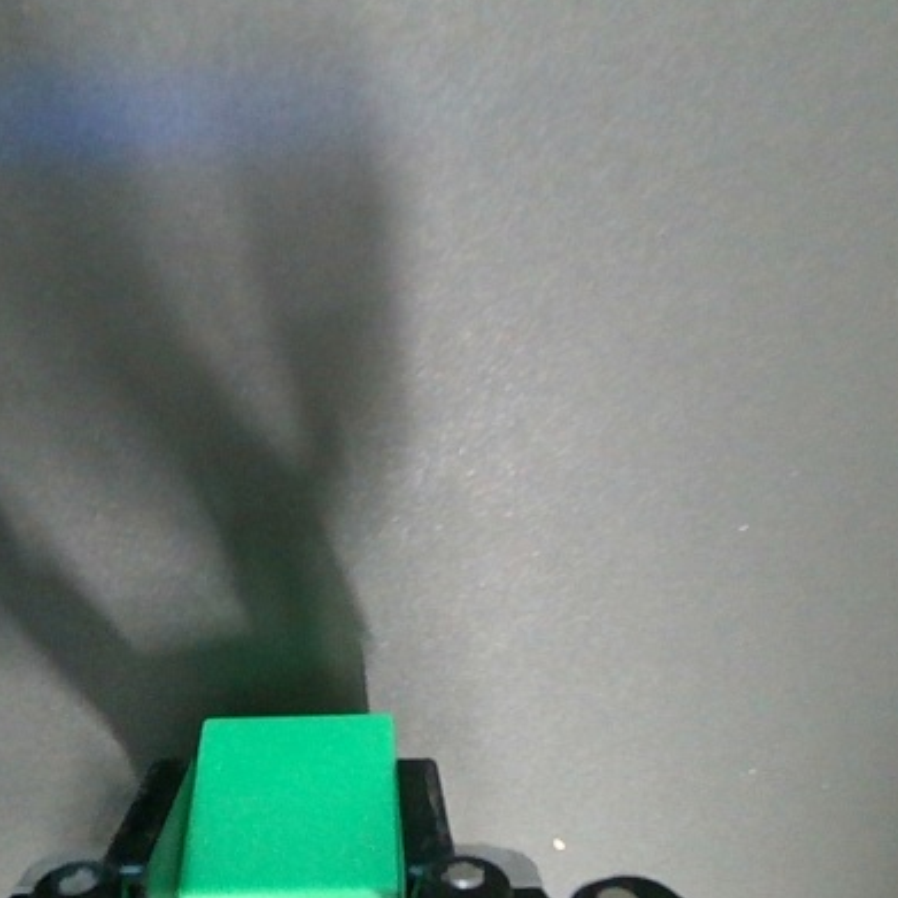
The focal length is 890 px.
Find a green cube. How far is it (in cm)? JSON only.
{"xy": [290, 864], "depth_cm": 13.2}
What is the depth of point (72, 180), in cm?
11.4
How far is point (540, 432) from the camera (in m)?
0.147
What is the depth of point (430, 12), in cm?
11.0
